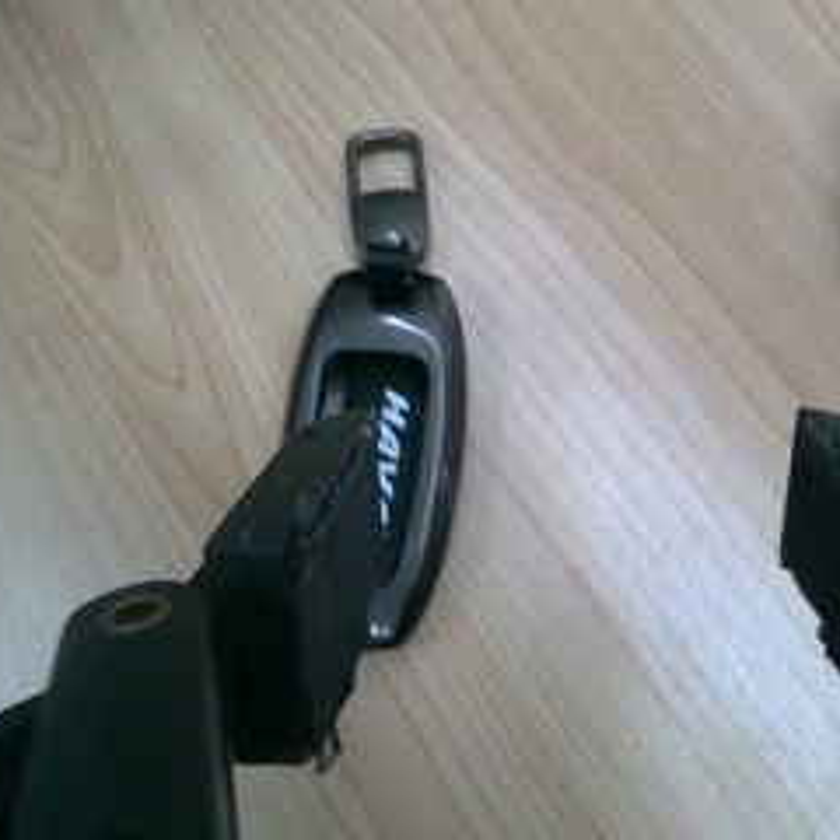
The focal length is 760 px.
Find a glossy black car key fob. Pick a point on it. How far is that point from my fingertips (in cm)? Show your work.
Where the fingertips would meet: at (580, 463), depth ≈ 11.2 cm
Glossy black car key fob: at (383, 341), depth ≈ 17.7 cm
Ahead = object depth - fingertip depth = 17.7 - 11.2 = 6.5 cm
Right of the fingertips ≈ -4.1 cm
Down from the fingertips ≈ -2.5 cm
Straight-line distance = √(ahead² + right² + down²) = √(6.5² + (-4.1)² + (-2.5)²) = 8.1 cm
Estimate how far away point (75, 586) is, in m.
0.18
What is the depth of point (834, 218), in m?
0.21
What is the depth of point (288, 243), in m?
0.20
